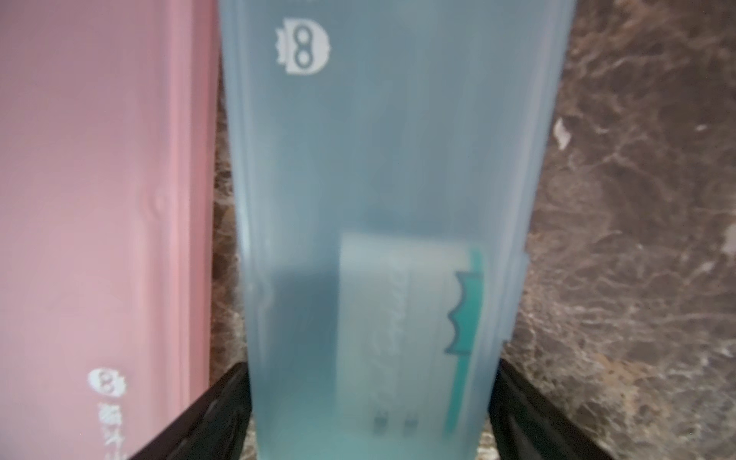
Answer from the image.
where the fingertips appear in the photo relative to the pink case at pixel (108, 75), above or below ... Below.
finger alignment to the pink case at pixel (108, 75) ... Left: 3 inches, up: 4 inches.
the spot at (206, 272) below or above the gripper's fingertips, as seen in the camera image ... Above.
